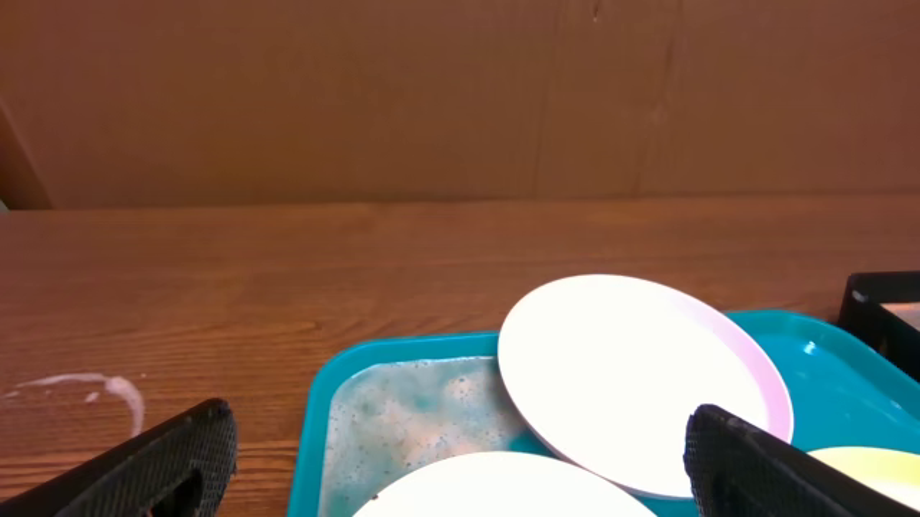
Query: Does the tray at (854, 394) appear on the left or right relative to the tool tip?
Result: Right, no doubt.
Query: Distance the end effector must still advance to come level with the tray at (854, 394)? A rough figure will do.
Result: 184 millimeters in the pointing direction.
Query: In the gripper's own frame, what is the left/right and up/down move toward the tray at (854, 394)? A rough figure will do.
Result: It's 280 millimeters to the right and 160 millimeters down.
